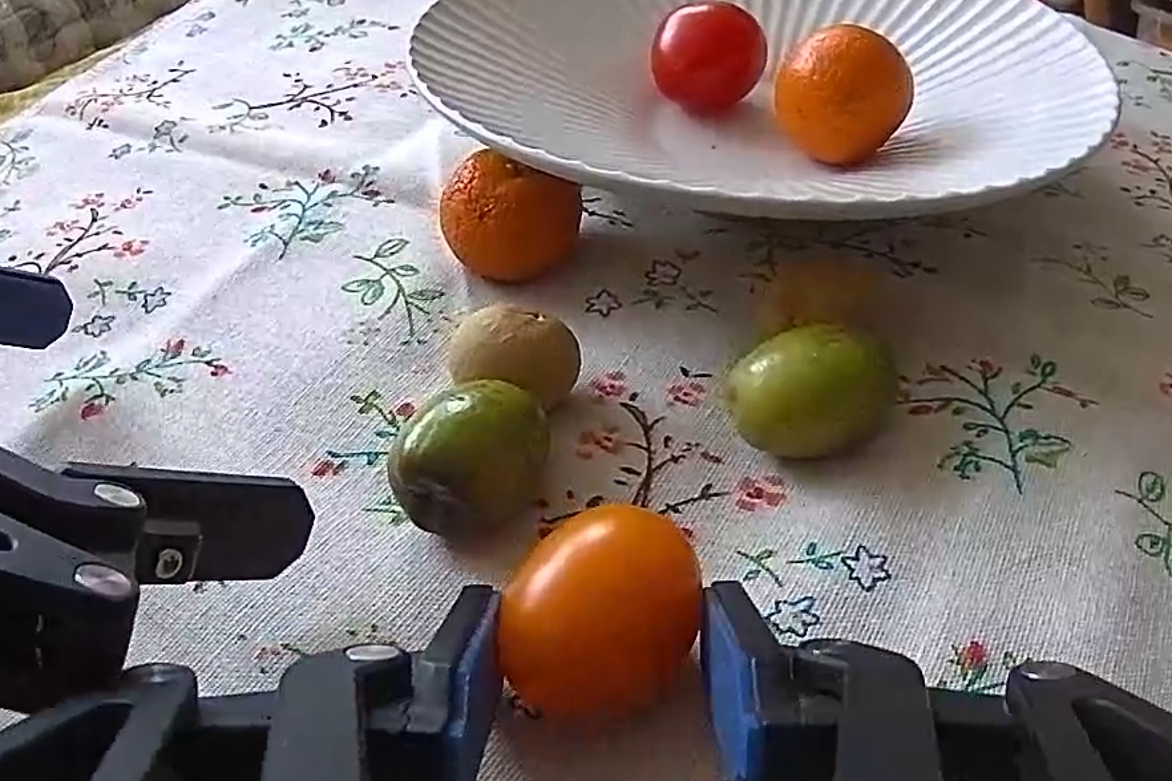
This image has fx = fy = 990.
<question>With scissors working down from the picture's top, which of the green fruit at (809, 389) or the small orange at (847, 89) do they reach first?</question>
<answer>the small orange</answer>
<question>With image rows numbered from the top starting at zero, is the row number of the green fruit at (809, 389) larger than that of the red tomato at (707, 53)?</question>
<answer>yes</answer>
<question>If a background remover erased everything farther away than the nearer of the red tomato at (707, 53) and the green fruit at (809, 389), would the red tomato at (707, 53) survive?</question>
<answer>no</answer>
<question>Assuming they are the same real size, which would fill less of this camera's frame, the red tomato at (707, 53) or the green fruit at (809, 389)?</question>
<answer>the red tomato</answer>
